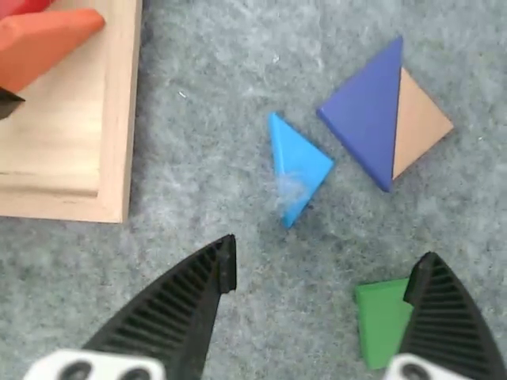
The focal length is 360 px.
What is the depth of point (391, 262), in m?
0.161
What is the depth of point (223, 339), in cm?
15.7
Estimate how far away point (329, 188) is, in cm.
15.7
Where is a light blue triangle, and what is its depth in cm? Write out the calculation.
Pixel: (297, 166)
Edge pixels: (275, 170), (333, 161)
Size in the image = √((333 - 275)² + (170 - 161)²) = 59 px
Actual size ≈ 2.5 cm
Distance = focal length · actual size / size in the image = 360 · 2.5 / 59 = 15.3 cm
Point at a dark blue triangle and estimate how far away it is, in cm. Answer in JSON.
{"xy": [368, 115], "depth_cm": 15.0}
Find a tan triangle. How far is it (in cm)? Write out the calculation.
Pixel: (419, 123)
Edge pixels: (397, 123), (452, 128)
Size in the image = √((452 - 397)² + (128 - 123)²) = 55 px
Actual size ≈ 2.4 cm
Distance = focal length · actual size / size in the image = 360 · 2.4 / 55 = 15.7 cm
